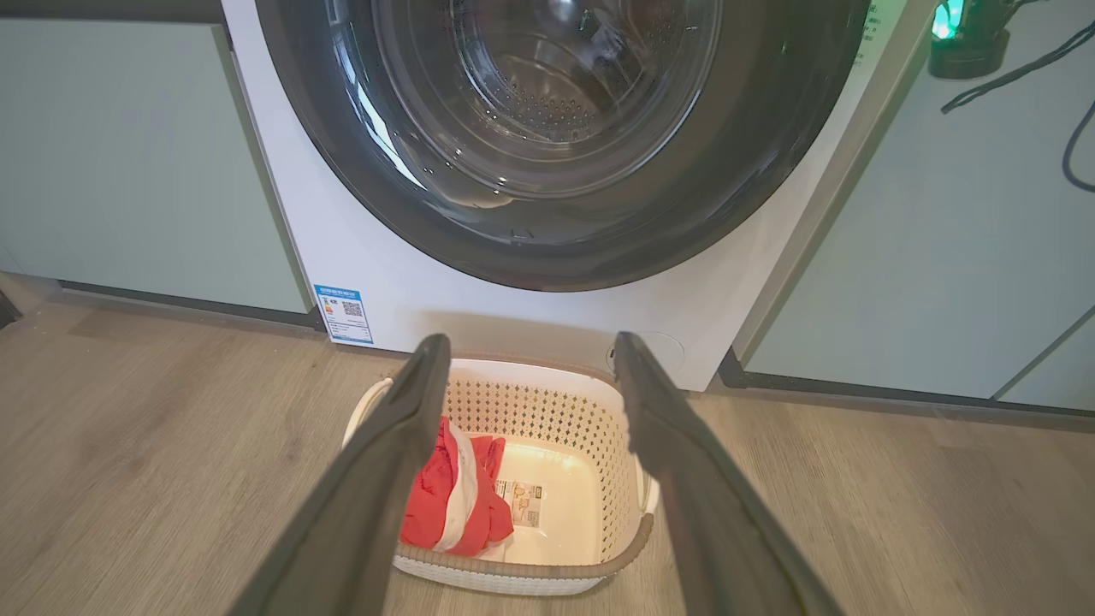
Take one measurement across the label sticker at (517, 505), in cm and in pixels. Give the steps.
True size: about 4.9 cm
Opposite edges: (515, 525), (520, 482)
Apparent size = sqrt((520 - 515)^2 + (525 - 482)^2) = 43 px
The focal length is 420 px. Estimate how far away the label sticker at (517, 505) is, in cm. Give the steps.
Depth = focal length * true size / apparent size = 420 * 4.9 / 43 = 47.9 cm
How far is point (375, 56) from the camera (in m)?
0.395
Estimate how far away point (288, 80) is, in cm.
37.2
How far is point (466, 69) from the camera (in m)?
0.401
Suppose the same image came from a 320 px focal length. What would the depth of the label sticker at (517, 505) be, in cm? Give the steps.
Depth = focal length * true size / apparent size = 320 * 4.9 / 43 = 36.5 cm
